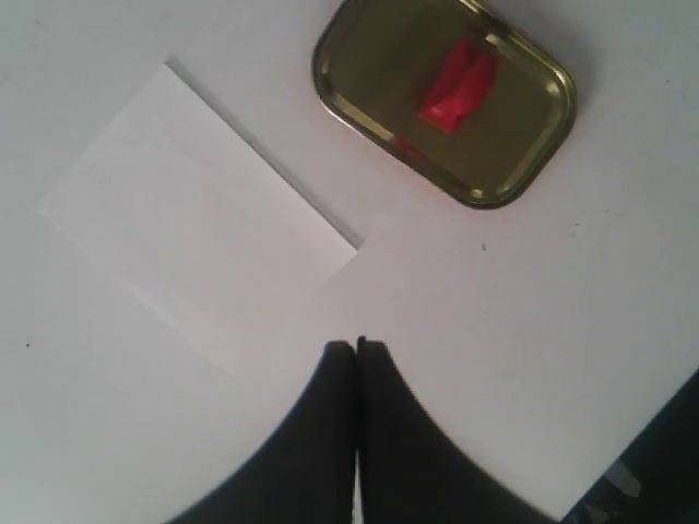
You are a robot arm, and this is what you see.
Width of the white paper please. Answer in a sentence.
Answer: My estimate is 13.8 centimeters.
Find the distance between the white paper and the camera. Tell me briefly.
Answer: Estimated at 29.3 centimeters.
